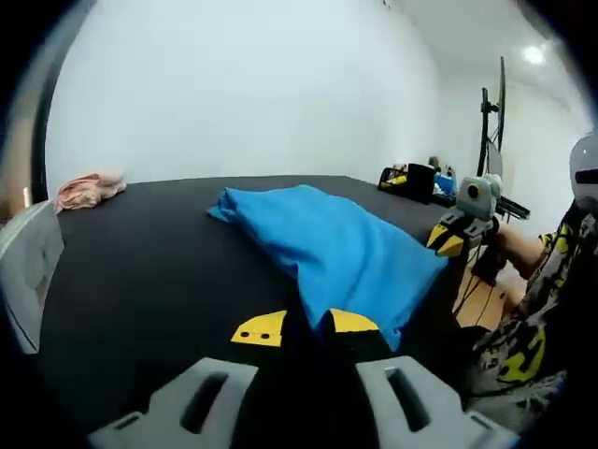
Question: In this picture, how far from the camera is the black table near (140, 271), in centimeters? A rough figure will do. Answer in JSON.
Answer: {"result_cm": 13}

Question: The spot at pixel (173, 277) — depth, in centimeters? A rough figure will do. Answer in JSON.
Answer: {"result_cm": 13}

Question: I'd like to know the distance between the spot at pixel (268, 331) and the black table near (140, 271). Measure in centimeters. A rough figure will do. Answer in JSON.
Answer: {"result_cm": 14}

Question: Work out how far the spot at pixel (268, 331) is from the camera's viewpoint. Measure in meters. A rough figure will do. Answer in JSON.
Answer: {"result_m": 0.08}

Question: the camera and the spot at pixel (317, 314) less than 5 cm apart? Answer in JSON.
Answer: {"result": false}

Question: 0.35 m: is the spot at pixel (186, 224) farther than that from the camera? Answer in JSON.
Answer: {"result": false}

